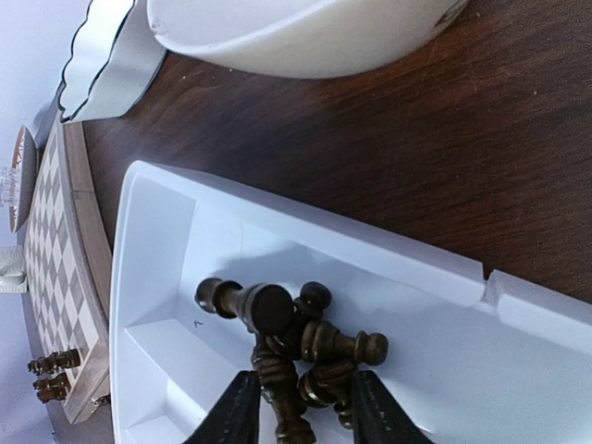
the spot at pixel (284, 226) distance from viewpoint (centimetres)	7.5
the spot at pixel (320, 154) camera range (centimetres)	11.8
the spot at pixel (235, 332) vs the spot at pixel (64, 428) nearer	spot at pixel (235, 332)
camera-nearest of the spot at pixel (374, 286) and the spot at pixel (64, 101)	spot at pixel (374, 286)
